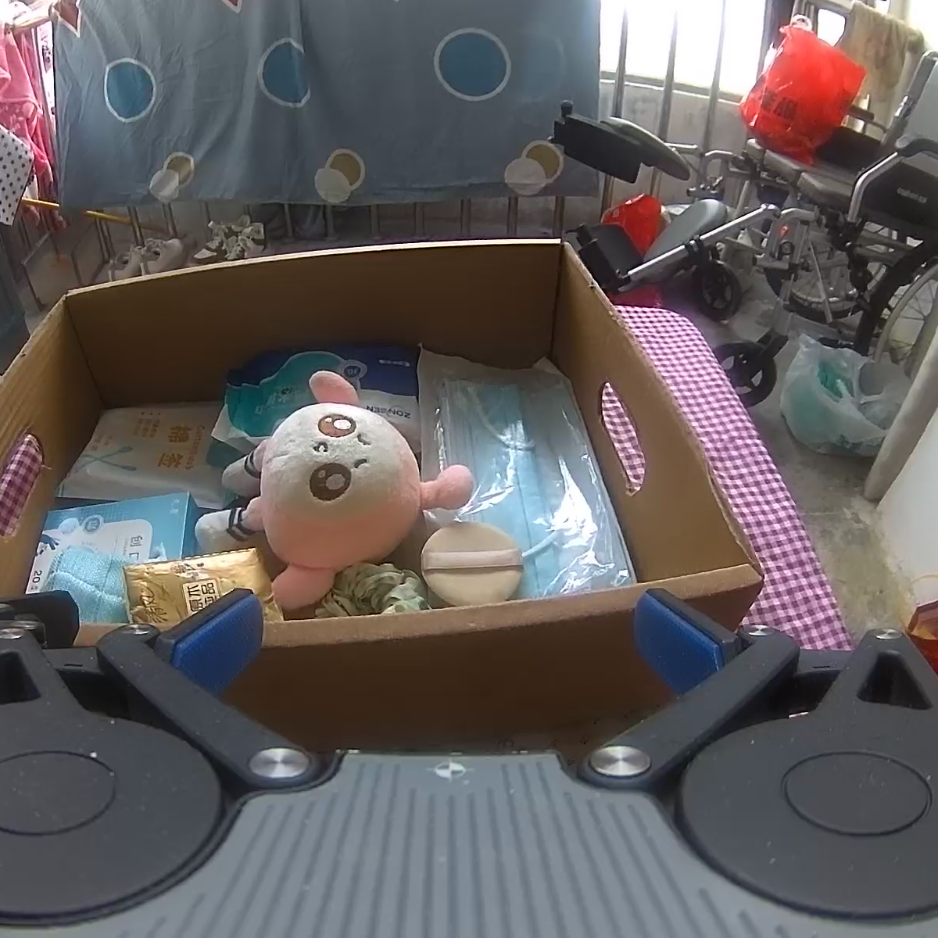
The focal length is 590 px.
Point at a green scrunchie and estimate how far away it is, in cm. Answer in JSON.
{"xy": [370, 587], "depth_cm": 28.3}
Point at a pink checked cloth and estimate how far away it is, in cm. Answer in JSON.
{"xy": [729, 423], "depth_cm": 42.0}
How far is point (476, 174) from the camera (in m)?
1.556
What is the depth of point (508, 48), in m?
1.285
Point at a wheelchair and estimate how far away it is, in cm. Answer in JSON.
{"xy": [839, 220], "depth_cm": 83.7}
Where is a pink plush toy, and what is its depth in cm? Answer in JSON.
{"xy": [338, 485], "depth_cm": 28.2}
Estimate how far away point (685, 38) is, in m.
1.240
